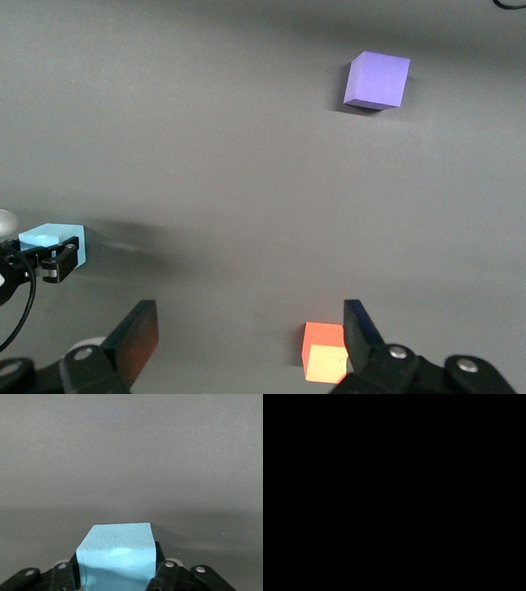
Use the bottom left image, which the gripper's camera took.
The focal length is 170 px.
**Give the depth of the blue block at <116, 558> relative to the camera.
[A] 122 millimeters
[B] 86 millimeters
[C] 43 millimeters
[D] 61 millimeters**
[A]

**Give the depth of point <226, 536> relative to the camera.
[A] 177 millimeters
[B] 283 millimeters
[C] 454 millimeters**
[A]

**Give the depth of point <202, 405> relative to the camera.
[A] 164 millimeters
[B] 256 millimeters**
[A]

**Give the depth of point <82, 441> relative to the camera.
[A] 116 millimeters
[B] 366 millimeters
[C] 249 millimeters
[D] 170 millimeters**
[D]

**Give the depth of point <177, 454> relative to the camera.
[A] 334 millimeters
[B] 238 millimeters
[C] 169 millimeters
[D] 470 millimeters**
[C]

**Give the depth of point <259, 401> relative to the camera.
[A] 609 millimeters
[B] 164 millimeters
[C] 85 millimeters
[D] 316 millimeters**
[B]

